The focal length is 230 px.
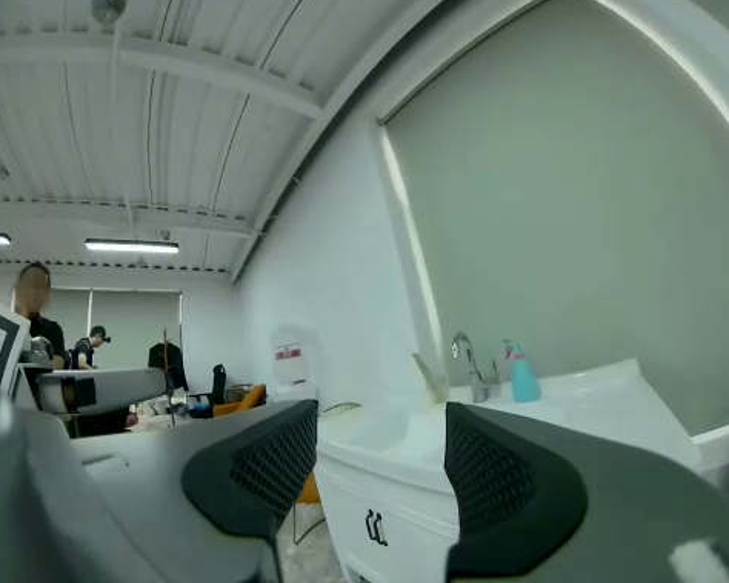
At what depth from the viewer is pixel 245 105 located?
1.384m

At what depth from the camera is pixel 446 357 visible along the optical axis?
1059 mm

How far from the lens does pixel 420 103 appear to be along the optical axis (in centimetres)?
120.7

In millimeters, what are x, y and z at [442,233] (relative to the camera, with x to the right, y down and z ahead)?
(387, -295, 1110)

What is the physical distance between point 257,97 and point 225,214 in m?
1.626

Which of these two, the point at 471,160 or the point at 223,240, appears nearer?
the point at 471,160

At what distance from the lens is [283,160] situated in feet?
6.384

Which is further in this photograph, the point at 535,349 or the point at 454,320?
the point at 454,320

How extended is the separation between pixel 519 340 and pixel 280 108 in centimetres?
216.4

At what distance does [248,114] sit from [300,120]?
0.420 m

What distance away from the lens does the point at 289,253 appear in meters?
2.177

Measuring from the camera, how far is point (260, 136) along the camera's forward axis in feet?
5.565

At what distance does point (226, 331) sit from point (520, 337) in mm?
4392

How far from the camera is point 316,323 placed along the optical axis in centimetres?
172.8

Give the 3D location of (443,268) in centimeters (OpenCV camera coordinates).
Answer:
(38.8, -11.4, 109.9)

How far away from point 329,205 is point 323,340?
0.981 m

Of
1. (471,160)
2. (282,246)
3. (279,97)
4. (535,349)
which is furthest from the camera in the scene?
(282,246)

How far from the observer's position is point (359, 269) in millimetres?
1350

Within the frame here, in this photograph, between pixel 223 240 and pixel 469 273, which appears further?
pixel 223 240

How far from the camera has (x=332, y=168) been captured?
5.372 ft

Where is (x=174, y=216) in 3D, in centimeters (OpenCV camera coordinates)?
(-222.7, -87.9, 225.7)

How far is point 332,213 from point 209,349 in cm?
354.5

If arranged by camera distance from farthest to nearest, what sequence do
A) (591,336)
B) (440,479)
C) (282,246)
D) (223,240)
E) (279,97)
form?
(223,240)
(282,246)
(279,97)
(591,336)
(440,479)
